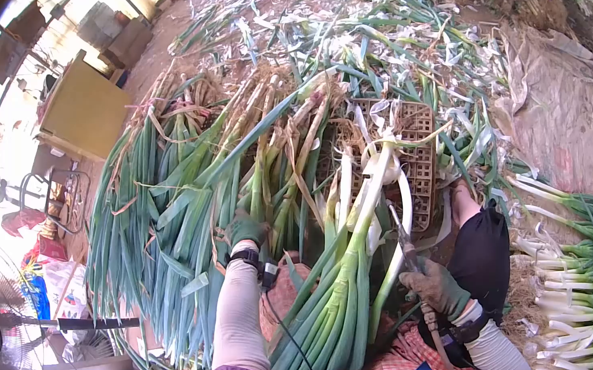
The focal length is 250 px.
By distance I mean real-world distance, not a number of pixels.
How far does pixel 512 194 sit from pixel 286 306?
2.916ft

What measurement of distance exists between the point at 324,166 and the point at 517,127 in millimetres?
894

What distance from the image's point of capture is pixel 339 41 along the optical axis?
1.05 meters

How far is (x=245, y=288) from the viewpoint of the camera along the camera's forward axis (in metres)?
0.39

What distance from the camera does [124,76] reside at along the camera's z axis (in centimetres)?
172.4

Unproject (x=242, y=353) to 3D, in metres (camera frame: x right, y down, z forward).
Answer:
(-0.082, 0.227, 0.277)

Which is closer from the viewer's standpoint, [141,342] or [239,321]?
[239,321]

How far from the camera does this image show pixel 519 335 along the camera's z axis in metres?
0.40

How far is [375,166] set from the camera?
1.970 feet

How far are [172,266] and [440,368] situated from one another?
715mm

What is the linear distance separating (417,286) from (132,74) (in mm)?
2529

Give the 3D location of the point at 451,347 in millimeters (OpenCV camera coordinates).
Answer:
(263, 278, 296)

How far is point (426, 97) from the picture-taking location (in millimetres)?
872

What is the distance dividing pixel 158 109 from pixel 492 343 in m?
1.15

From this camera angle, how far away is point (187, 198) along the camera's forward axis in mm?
637

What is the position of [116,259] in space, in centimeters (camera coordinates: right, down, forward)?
(-59.7, 21.8, 62.6)

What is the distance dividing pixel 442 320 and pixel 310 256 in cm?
39.8

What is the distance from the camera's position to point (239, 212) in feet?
2.02

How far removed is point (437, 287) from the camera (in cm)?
31.7
